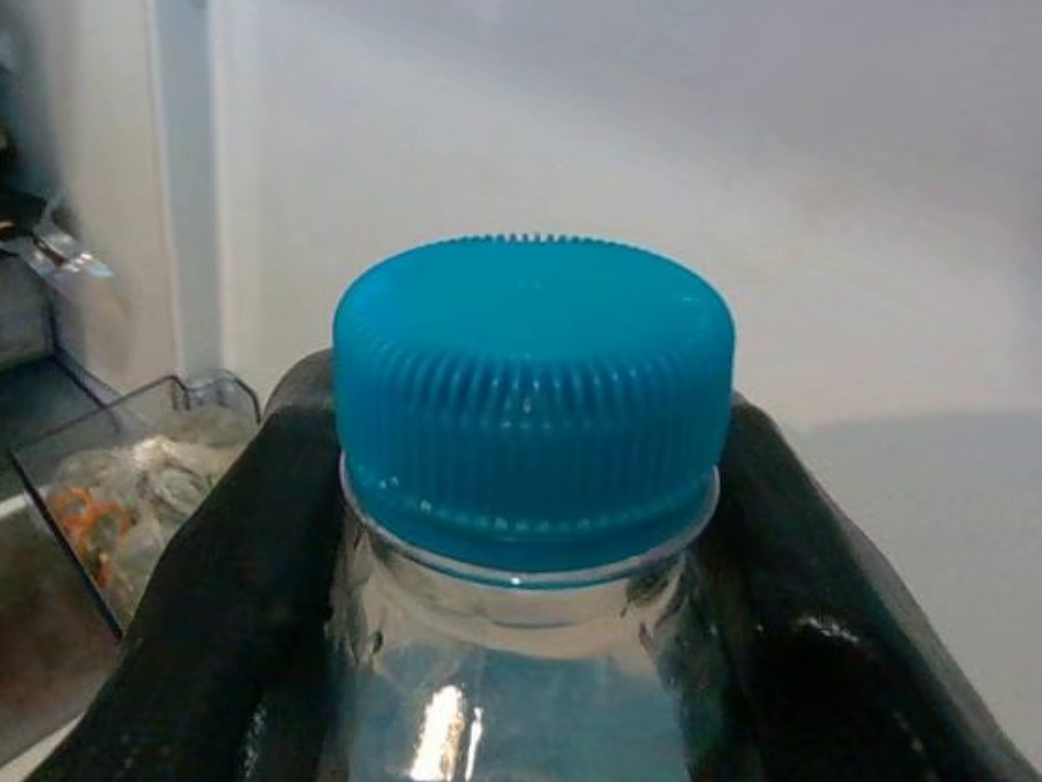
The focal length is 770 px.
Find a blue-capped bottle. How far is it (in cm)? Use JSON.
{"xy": [532, 386], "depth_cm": 5.6}
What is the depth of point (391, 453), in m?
0.061
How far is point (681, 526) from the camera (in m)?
0.063
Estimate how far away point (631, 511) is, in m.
0.059
